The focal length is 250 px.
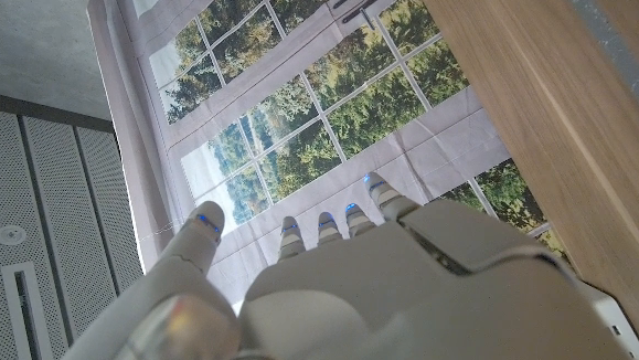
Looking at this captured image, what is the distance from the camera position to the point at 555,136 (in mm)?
325

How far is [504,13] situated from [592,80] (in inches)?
5.15

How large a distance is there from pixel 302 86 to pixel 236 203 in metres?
0.307

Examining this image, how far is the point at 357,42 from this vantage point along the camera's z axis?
554 mm

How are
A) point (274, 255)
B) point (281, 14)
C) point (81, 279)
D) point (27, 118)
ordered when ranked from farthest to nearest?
1. point (27, 118)
2. point (81, 279)
3. point (281, 14)
4. point (274, 255)

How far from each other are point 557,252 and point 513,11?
1.248 feet

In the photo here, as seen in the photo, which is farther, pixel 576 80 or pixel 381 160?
pixel 381 160

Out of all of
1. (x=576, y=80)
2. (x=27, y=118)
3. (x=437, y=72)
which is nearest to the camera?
(x=576, y=80)

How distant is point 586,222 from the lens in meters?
0.345

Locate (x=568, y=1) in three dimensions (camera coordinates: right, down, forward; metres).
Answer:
(0.236, -0.155, 0.234)

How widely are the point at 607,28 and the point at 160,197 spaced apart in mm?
841

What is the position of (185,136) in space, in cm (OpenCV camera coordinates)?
(-36.6, -11.0, 67.8)

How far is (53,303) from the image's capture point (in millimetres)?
944

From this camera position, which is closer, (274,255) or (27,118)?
(274,255)

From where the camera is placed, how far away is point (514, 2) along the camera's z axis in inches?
11.56

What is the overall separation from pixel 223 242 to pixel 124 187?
114.3cm

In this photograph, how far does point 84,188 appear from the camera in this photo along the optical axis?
3.945ft

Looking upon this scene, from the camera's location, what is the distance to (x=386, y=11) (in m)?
0.539

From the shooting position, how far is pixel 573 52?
0.826 ft

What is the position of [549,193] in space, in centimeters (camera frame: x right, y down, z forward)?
(37.2, 2.0, 39.9)

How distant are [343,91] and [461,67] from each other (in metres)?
0.237

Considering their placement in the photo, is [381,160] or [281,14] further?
[281,14]

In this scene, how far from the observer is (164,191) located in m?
0.676
